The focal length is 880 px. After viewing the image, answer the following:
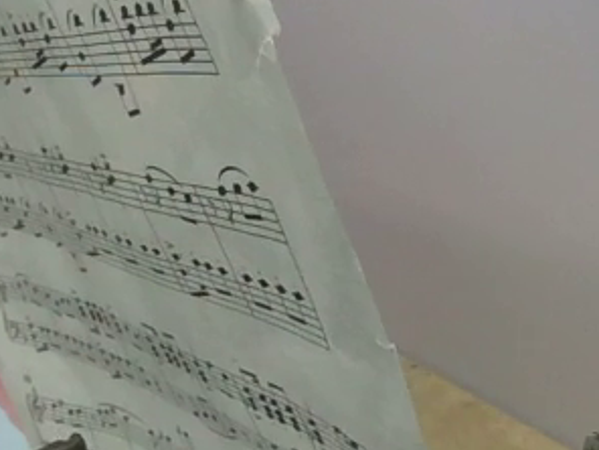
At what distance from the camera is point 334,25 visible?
0.811 meters

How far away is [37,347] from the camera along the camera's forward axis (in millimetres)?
263

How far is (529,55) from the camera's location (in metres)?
0.628

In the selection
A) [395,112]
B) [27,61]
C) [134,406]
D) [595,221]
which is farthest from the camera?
[395,112]

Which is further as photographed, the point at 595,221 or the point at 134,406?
the point at 595,221

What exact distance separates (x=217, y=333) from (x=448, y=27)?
0.569 metres

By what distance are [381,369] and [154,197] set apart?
0.052 m

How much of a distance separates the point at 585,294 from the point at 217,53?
653 mm

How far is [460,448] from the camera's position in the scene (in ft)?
2.880

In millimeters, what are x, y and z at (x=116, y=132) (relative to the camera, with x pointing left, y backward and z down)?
(30, -145, -15)

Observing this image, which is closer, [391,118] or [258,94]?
[258,94]

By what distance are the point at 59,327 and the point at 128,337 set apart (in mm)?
47

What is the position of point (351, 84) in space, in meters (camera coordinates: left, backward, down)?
(-0.050, -0.838, -0.133)

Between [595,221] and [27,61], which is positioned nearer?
[27,61]

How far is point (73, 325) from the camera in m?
0.236

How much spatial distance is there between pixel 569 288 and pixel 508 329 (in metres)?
0.113

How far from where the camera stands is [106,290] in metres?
0.200

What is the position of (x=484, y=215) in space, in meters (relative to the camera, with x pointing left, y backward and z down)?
(-0.164, -0.769, -0.008)

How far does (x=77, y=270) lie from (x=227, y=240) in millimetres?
87

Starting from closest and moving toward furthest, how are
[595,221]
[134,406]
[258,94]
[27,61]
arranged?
[258,94] → [27,61] → [134,406] → [595,221]

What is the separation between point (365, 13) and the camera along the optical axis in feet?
2.503

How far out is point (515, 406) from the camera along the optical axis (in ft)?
2.892

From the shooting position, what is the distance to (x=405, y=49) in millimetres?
744
